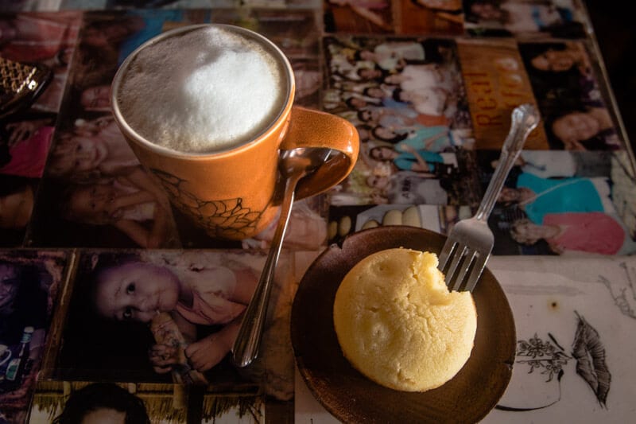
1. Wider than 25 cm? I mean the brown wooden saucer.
no
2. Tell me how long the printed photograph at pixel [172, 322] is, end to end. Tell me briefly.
I'd guess 13.5 cm.
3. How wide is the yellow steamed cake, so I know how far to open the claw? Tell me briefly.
I'd put it at 7.6 cm.
